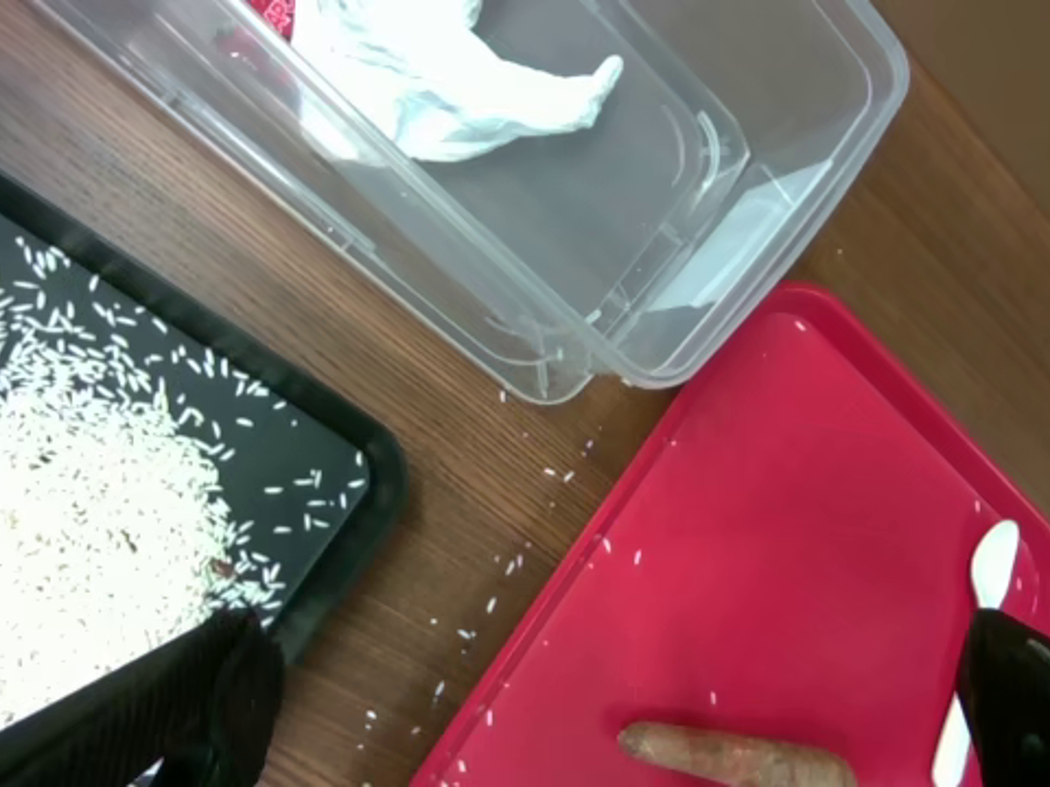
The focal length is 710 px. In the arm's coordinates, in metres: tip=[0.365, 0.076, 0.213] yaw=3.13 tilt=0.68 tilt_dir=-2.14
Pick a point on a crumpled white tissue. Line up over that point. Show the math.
Crumpled white tissue: at (469, 90)
Spot straight below the gripper: (408, 526)
Offset right in the picture ~ 0.014 m
Offset up in the picture ~ 0.186 m
Picture right, in the arm's axes = (cos(yaw), sin(yaw)) = (cos(3.13), sin(3.13)) = (-1.000, 0.012)
Picture up, in the arm's axes = (-sin(yaw), cos(yaw)) = (-0.012, -1.000)
Move = offset right * picture right + offset up * picture up = 0.014 * (-1.000, 0.012) + 0.186 * (-0.012, -1.000) = (-0.016, -0.186) m
Goal = tip + move = (0.365, 0.076) + (-0.016, -0.186) = (0.349, -0.110) m
Length of the move = sqrt((-0.016)**2 + (-0.186)**2) = 0.187 m
Lined up before the move (within 0.02 m)? 0.187 >= 0.02, so no
